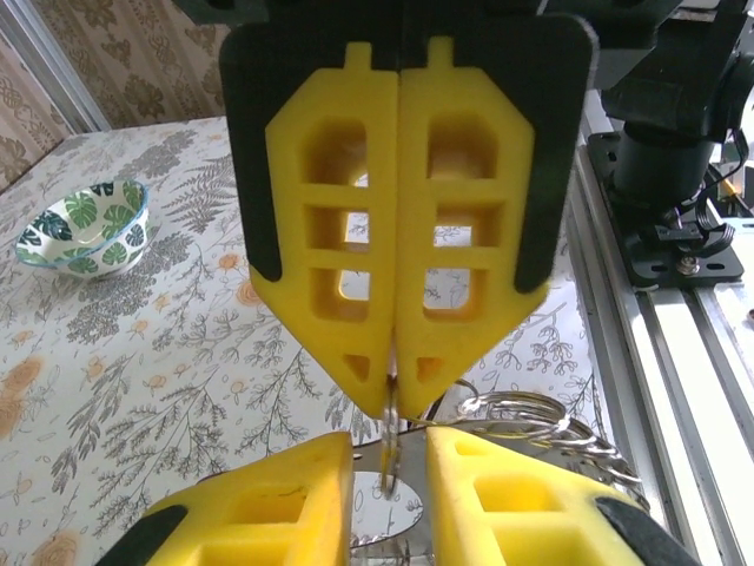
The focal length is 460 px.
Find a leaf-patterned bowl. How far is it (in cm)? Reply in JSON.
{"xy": [90, 235], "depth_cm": 46.7}
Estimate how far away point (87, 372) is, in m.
0.362
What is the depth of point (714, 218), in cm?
33.9
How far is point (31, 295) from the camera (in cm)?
44.6
